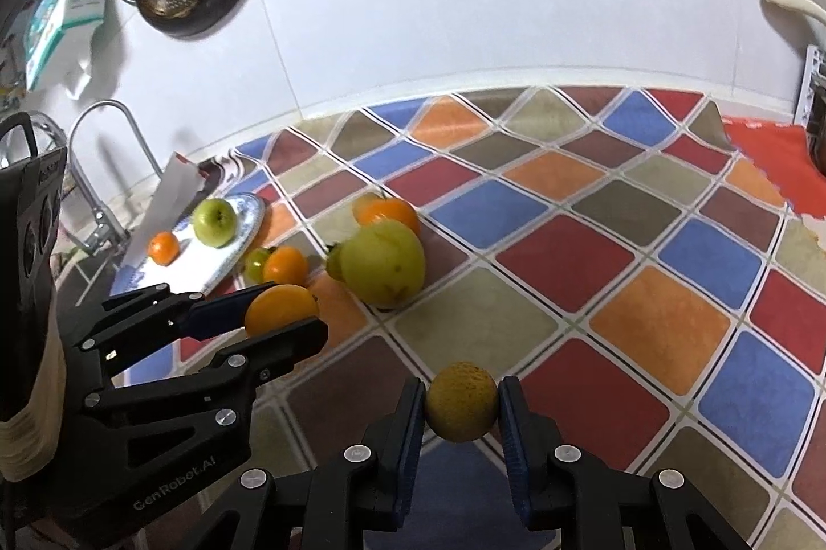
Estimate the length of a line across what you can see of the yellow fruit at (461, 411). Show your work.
Physical size ≈ 2.6 cm
Edge pixels: (461, 362), (461, 442)
Apparent size = 442 − 362 = 80 px
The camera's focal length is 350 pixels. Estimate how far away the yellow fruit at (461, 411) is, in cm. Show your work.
Depth = focal length × physical size ÷ apparent size = 350 × 2.6 ÷ 80 = 11.4 cm
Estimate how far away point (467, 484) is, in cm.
13.8
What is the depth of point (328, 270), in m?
0.23
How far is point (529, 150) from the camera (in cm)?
32.2
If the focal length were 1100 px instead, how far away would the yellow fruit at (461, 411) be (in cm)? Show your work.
Depth = focal length × physical size ÷ apparent size = 1100 × 2.6 ÷ 80 = 35.8 cm
